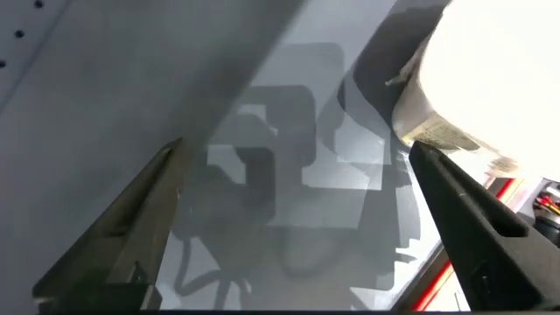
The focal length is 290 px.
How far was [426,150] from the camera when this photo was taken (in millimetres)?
114

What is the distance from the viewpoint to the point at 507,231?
0.270 feet

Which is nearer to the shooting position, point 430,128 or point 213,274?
point 430,128

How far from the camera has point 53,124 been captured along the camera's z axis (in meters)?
0.198

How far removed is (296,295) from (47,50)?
0.237 metres

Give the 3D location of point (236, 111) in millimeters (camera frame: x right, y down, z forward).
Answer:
(-24, -29, 163)

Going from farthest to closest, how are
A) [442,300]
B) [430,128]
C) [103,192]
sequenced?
1. [103,192]
2. [442,300]
3. [430,128]

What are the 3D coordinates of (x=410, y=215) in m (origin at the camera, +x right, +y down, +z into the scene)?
(0.063, 0.026, 0.138)

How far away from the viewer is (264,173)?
0.513 ft

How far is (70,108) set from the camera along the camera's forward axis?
7.71 inches

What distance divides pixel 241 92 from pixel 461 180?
4.58 inches

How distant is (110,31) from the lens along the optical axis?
0.628 feet

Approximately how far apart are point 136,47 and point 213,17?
56 millimetres

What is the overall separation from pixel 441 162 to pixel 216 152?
11.3 centimetres

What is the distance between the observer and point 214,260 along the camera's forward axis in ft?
0.523

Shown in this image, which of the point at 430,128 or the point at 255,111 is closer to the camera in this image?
the point at 430,128

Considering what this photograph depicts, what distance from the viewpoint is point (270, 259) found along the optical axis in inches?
5.96

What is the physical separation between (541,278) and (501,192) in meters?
0.072

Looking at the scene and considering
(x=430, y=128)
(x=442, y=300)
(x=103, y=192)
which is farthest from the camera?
(x=103, y=192)

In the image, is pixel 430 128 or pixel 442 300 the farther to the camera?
pixel 442 300

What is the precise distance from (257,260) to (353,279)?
5.0cm

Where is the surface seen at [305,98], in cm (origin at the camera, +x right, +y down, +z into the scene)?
(1.4, -3.4, 15.4)

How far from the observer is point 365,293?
139mm
